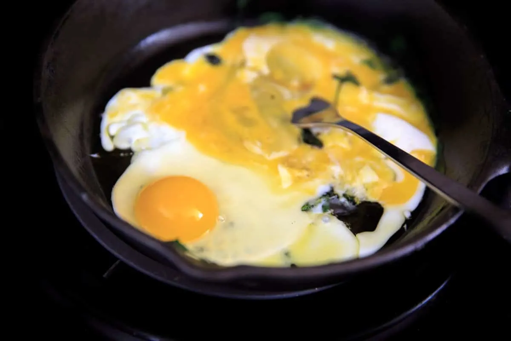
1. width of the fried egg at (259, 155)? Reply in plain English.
To fit around the fried egg at (259, 155), the fingers should spread 17.1 centimetres.
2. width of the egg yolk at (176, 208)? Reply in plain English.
To fit around the egg yolk at (176, 208), the fingers should spread 3.9 centimetres.
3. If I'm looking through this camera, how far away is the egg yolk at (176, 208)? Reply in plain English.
In camera coordinates, the egg yolk at (176, 208) has a depth of 35.1 centimetres.
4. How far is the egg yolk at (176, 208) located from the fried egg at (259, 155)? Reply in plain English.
The straight-line distance between the egg yolk at (176, 208) and the fried egg at (259, 155) is 6.1 centimetres.
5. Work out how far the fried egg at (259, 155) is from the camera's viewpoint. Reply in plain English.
From the viewpoint of this photo, the fried egg at (259, 155) is 39.0 centimetres away.
